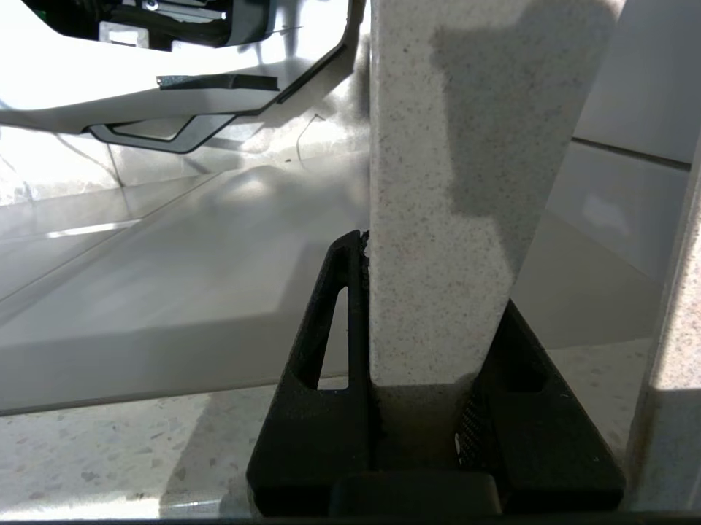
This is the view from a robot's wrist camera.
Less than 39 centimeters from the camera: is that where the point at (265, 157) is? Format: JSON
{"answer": false}
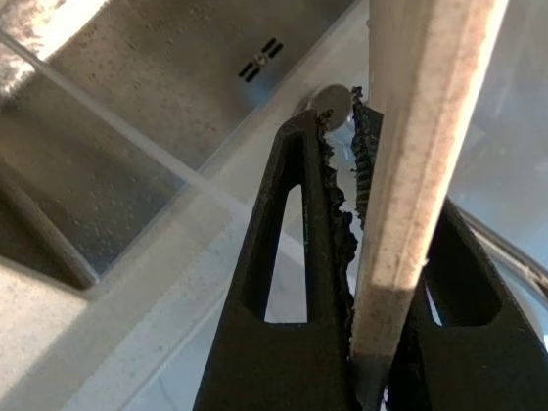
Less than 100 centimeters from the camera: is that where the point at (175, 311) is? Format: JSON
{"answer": true}
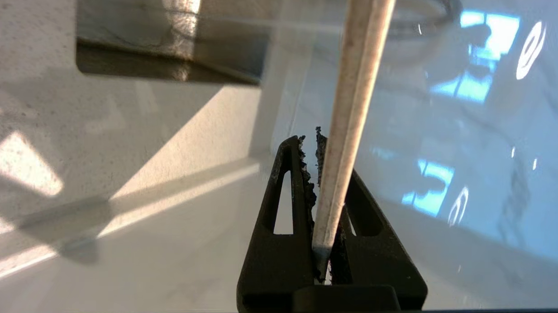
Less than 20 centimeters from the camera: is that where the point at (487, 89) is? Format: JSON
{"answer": false}
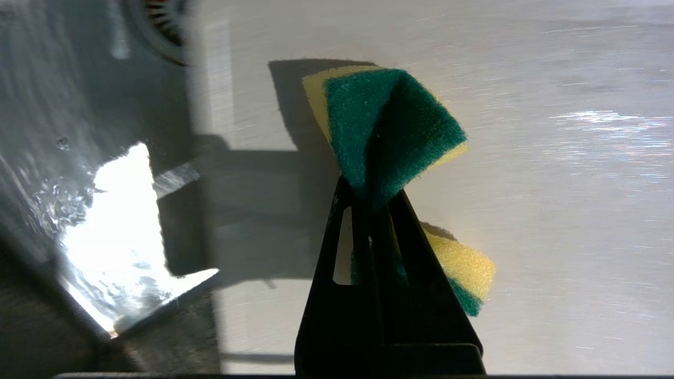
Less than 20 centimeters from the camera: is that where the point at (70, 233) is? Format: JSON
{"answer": false}
